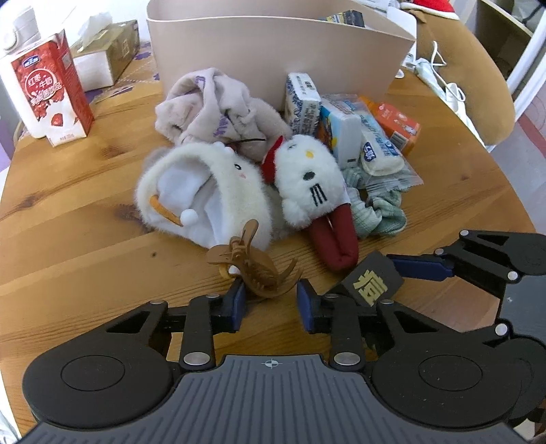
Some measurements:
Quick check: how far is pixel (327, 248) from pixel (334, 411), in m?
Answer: 0.133 meters
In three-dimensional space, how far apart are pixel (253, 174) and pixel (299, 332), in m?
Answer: 0.111 meters
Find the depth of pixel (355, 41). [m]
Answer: 0.175 meters
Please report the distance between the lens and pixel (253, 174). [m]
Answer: 0.173 meters
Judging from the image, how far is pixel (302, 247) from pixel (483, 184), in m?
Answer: 0.289 meters
